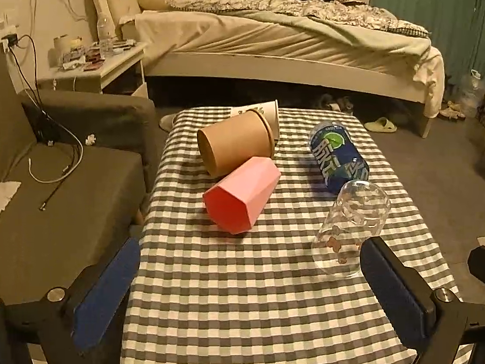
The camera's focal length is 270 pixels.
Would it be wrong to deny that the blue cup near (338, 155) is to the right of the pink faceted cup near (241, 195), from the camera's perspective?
yes

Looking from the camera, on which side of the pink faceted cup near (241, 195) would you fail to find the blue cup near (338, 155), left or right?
left

